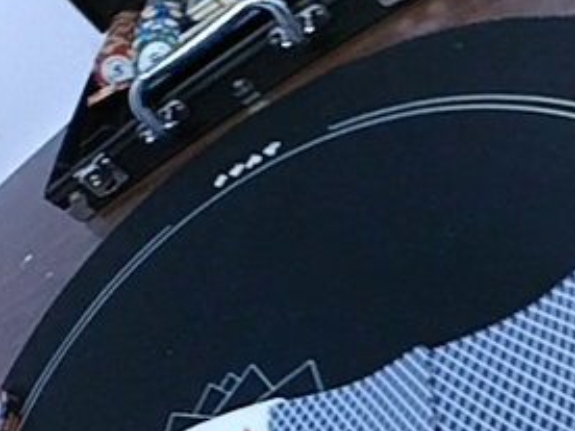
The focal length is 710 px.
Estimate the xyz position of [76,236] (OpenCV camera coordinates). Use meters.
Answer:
(-0.138, 0.012, 0.450)

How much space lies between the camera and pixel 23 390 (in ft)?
1.215

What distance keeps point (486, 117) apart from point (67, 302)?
25.6 centimetres

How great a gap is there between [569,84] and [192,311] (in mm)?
179

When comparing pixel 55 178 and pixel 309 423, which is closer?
pixel 309 423

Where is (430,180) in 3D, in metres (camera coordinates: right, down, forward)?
(0.052, -0.013, 0.254)

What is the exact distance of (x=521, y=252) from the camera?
0.206 m

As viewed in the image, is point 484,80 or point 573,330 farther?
point 484,80

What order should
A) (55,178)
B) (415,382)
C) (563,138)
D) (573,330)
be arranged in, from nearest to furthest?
(573,330) < (415,382) < (563,138) < (55,178)

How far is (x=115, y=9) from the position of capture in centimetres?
56.8

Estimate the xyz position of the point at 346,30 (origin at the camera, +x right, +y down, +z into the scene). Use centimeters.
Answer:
(2.9, -9.7, 36.0)

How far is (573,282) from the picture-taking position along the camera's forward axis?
185 millimetres

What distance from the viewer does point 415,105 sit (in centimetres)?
28.8

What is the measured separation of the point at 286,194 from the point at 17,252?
288 mm

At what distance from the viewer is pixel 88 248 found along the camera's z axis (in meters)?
0.422

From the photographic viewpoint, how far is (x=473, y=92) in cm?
26.9

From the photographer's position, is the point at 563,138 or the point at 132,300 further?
the point at 132,300

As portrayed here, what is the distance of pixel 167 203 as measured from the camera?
0.380m

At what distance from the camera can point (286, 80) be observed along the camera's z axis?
38.4 centimetres

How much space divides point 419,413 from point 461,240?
0.062m

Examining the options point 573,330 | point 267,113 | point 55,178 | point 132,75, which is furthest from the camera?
point 132,75

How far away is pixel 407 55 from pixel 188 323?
6.07 inches

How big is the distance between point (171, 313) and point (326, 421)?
0.118 meters
